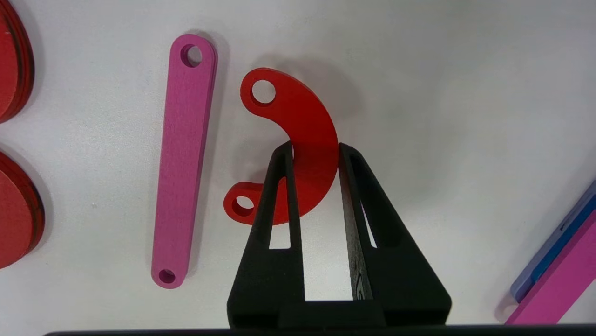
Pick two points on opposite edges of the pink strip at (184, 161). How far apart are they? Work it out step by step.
Physical span ≈ 2.0 cm
Edges: (160, 159), (202, 163)
Span in the image = √((202 − 160)² + (163 − 159)²) = 42 px
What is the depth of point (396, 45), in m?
0.13
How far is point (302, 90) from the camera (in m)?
0.11
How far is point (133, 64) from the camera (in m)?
0.13
